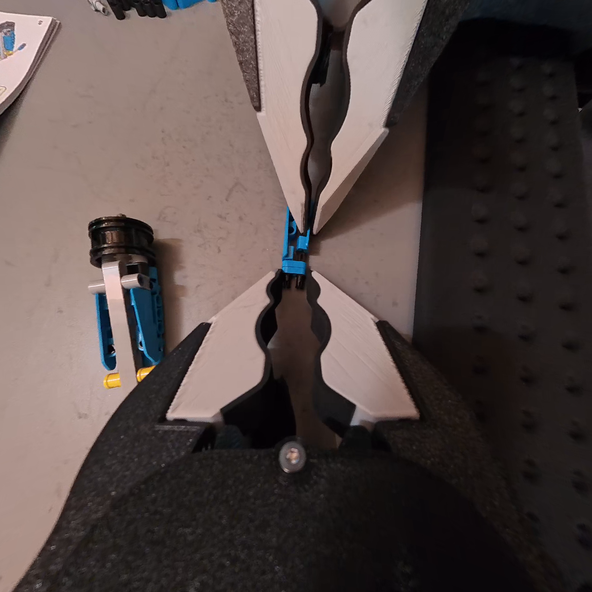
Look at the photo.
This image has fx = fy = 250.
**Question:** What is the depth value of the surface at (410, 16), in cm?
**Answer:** 9.0

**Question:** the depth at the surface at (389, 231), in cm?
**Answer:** 16.5

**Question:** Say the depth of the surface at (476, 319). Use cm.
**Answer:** 13.3

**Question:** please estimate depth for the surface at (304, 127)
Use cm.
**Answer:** 11.4

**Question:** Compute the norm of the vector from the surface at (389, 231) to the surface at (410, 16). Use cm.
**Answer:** 9.7

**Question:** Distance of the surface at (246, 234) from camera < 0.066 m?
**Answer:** No.

